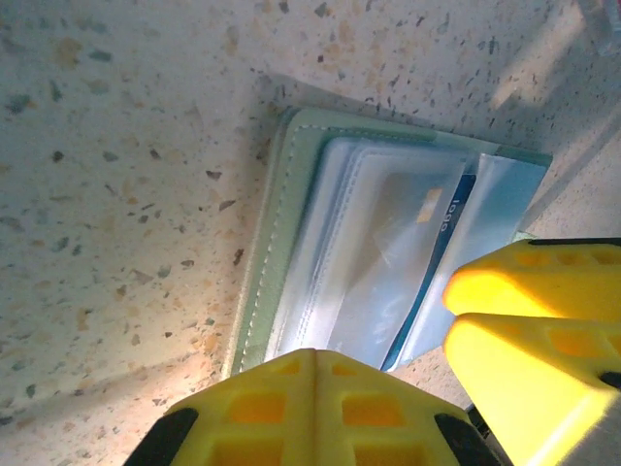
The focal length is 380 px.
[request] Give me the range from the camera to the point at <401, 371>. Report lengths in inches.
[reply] 7.6 in
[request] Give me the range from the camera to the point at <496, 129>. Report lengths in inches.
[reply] 5.5 in
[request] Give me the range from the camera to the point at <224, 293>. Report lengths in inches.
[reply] 3.5 in
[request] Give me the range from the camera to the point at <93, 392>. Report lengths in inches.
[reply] 3.1 in
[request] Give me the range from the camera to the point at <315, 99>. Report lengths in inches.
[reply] 3.2 in
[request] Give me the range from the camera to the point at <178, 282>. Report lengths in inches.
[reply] 3.1 in
